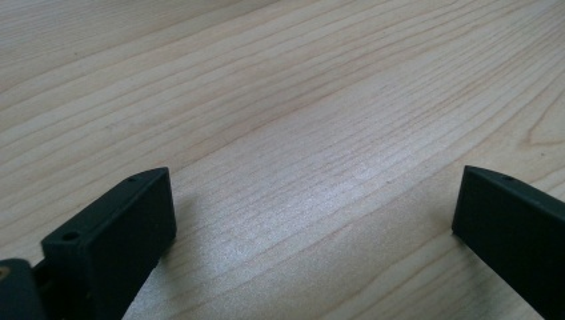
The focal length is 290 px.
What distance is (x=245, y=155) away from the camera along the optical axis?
0.452ft

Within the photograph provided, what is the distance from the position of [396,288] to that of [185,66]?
15.3 cm

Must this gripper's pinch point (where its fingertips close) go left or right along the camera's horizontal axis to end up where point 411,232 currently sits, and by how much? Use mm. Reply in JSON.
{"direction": "right", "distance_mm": 44}

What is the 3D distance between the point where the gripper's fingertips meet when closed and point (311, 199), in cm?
1.9

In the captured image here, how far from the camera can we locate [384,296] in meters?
0.109

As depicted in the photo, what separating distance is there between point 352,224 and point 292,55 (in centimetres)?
10.1

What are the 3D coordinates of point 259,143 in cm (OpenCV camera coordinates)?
(-1.1, -0.8, 14.1)

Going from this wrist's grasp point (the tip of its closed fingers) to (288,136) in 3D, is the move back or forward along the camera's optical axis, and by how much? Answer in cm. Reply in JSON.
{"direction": "forward", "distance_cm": 3.0}

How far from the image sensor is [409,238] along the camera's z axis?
11.9cm

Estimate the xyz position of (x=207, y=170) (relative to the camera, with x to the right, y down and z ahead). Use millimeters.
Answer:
(-34, 5, 134)

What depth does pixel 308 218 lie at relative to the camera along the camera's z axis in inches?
4.86

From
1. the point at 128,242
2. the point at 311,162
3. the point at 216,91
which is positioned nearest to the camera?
the point at 128,242

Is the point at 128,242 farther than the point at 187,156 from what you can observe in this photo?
No

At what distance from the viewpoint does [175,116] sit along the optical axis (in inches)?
5.84

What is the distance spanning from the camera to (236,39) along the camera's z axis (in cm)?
17.3

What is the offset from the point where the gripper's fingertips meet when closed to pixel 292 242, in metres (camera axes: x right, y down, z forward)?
(-0.006, 0.027, 0.007)

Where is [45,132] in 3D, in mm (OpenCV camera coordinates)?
(-119, -14, 145)

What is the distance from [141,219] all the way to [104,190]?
7.1 cm

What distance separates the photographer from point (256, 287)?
0.366 feet

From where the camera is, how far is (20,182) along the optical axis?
0.436ft

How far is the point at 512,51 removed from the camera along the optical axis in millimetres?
166

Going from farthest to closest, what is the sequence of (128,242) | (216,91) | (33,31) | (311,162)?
1. (33,31)
2. (216,91)
3. (311,162)
4. (128,242)

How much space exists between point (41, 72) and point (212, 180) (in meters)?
0.125

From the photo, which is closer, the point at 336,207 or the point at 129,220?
the point at 129,220

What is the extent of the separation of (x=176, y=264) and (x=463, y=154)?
0.138 meters

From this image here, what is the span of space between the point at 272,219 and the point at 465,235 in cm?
7.2

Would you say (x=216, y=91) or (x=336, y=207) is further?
(x=216, y=91)
